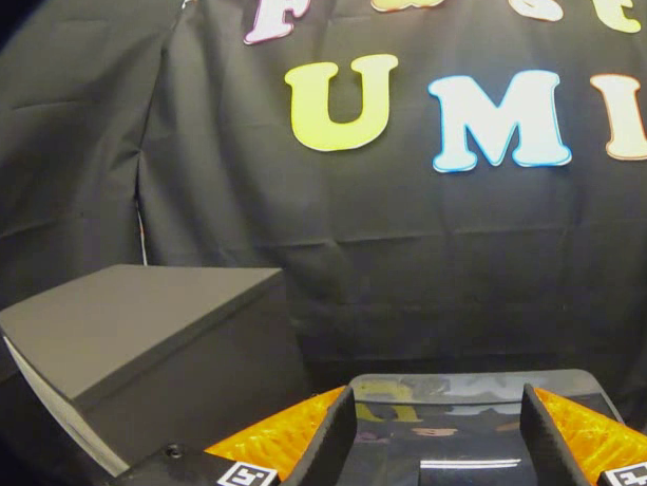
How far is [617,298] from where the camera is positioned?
0.657m

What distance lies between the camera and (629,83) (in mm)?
567

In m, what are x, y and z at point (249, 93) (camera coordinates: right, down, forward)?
(-0.257, -0.493, 0.930)

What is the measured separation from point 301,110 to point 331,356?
0.798 metres

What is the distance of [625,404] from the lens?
66.5 centimetres

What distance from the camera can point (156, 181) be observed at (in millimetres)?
935

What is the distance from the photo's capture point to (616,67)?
0.577 meters

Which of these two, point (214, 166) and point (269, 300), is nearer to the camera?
point (269, 300)

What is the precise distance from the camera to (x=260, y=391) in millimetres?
352

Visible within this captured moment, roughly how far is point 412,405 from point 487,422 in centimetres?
9.8

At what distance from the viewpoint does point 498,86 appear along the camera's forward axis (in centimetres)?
72.2

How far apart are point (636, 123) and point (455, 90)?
20.18 inches

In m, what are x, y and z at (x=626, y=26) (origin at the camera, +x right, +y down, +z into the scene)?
(0.800, -0.814, 0.535)

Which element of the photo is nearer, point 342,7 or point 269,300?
point 269,300

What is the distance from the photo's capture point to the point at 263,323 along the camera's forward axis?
0.382 metres

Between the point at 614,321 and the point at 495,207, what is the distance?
51.2 cm

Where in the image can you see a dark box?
(154, 339)
